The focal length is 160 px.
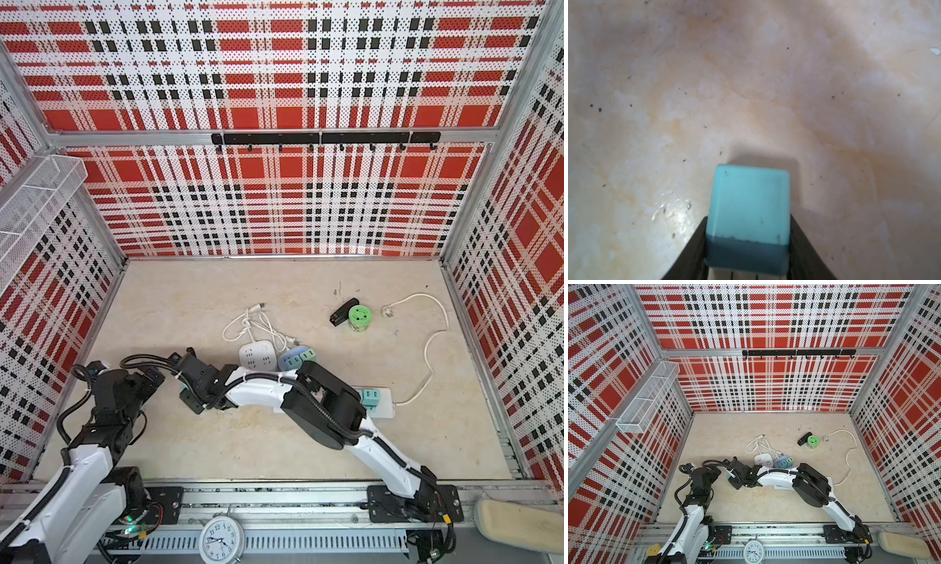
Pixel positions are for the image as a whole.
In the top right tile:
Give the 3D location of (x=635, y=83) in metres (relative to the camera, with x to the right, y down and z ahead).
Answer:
(-0.092, -0.041, 0.114)

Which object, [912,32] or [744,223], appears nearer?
[744,223]

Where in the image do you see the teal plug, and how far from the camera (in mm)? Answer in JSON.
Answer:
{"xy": [750, 201], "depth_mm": 77}

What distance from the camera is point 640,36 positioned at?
0.394ft

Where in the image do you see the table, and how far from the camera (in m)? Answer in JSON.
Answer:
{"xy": [638, 121], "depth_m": 0.109}

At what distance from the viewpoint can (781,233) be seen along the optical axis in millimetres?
75

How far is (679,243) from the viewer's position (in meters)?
0.098

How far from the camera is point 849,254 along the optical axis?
10.0 cm

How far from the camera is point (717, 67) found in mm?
118

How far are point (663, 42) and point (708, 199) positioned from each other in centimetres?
12.0

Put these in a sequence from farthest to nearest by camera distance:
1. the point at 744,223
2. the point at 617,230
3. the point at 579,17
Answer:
the point at 579,17
the point at 617,230
the point at 744,223

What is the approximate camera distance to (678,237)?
98 mm

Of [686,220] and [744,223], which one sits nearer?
[744,223]

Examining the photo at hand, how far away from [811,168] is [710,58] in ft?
0.347

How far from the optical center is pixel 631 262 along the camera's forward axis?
95 mm

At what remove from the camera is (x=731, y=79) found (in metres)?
0.116

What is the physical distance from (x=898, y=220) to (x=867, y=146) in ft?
0.147

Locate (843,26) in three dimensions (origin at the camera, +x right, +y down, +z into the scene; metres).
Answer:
(0.069, -0.083, 0.126)

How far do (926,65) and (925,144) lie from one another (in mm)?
56
